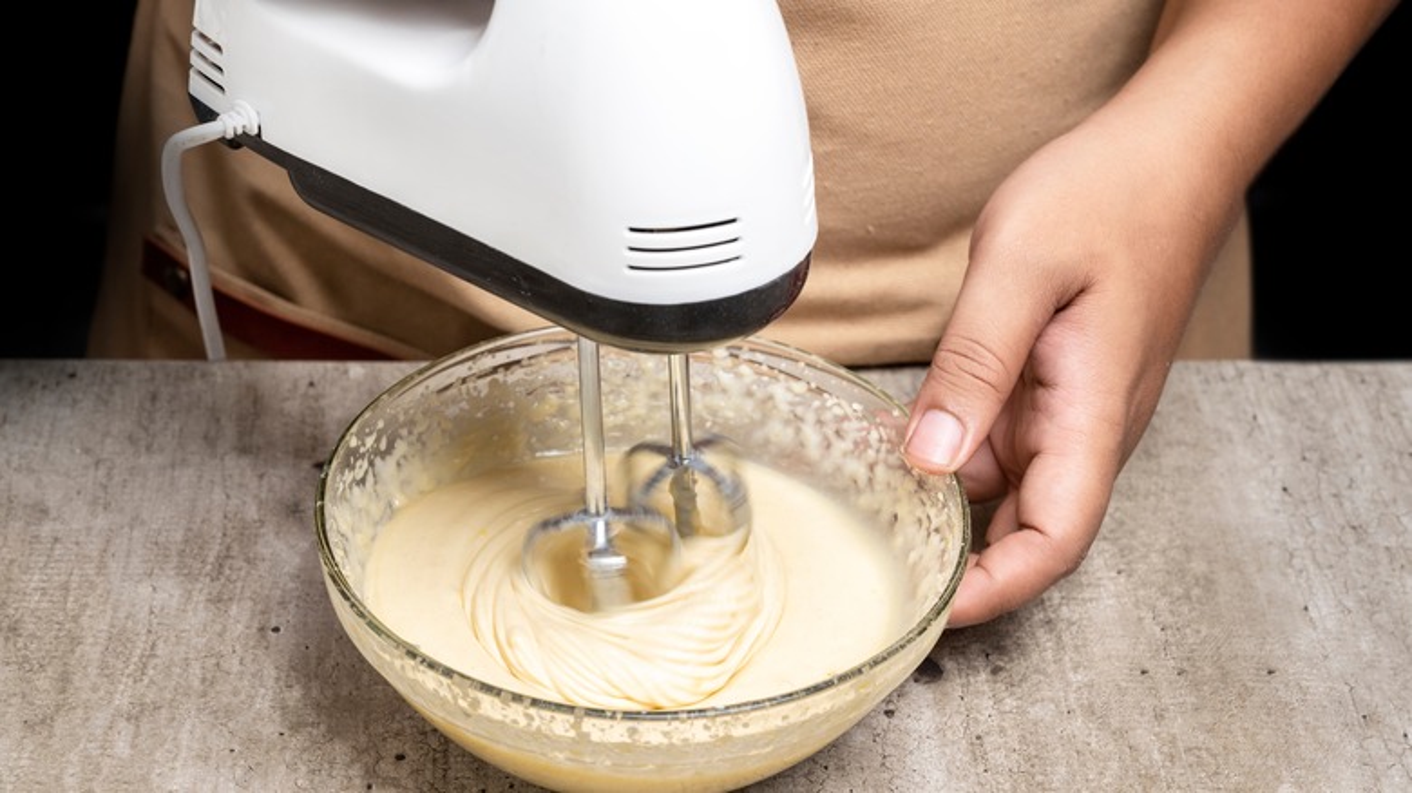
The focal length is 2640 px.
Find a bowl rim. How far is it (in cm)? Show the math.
Position in the image: (629, 712)
Edge pixels: (319, 527), (965, 565)
Size in pixels = sqrt((965 - 319)^2 + (565 - 527)^2) = 647 px
Real size ≈ 20.1 cm
Distance from the camera = focal length * real size / size in pixels = 2640 * 20.1 / 647 = 82.0 cm
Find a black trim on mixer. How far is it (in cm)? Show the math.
Position in the image: (529, 277)
Edge pixels: (198, 114), (763, 326)
Size in pixels = sqrt((763 - 198)^2 + (326 - 114)^2) = 603 px
Real size ≈ 17.4 cm
Distance from the camera = focal length * real size / size in pixels = 2640 * 17.4 / 603 = 76.2 cm
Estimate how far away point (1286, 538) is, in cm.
98.0
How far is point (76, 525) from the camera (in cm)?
96.4
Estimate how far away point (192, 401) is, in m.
1.03
